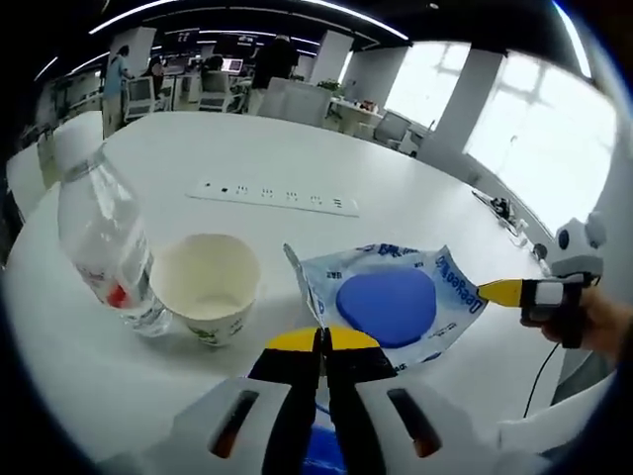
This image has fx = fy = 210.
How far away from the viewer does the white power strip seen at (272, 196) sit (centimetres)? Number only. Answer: 33.0
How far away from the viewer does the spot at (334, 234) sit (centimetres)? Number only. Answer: 30.6
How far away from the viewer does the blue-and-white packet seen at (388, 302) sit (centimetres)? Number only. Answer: 16.3
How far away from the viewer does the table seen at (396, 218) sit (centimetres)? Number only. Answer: 40.4
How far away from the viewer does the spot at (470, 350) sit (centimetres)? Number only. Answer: 20.8
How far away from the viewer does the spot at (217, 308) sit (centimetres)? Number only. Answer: 10.1
